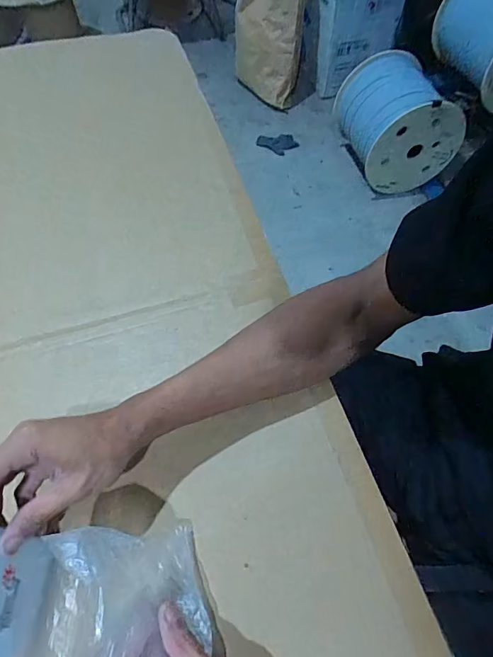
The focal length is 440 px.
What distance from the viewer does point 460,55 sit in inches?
66.04

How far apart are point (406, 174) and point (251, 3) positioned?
33.70 inches

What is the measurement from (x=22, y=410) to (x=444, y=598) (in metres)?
0.463

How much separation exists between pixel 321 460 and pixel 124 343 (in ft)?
0.806

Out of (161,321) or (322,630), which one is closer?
(322,630)

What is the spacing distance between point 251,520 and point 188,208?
1.314ft

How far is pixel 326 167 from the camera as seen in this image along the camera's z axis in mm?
1686

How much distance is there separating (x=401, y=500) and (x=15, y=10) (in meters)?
2.200

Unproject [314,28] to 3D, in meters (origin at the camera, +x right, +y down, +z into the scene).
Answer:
(0.276, -1.225, 1.799)

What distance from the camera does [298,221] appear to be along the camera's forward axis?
1.558 metres

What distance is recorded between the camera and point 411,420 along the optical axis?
1.644 feet

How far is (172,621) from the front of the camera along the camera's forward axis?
0.314 m

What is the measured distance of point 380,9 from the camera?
5.563 feet

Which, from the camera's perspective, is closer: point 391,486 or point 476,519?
point 476,519

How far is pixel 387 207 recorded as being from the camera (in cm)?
155.4

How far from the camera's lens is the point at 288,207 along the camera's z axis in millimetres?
1584

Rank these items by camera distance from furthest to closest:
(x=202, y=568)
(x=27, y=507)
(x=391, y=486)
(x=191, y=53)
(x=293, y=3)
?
1. (x=191, y=53)
2. (x=293, y=3)
3. (x=391, y=486)
4. (x=202, y=568)
5. (x=27, y=507)

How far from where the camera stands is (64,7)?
1.803 m

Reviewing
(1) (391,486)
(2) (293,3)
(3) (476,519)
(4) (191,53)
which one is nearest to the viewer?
(3) (476,519)

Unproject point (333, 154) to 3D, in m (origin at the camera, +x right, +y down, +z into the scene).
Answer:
(0.339, -0.674, 1.709)

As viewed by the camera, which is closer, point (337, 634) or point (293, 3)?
point (337, 634)

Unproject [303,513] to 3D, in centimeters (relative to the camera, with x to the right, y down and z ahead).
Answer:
(5.1, 16.5, 39.4)

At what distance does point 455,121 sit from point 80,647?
5.457ft
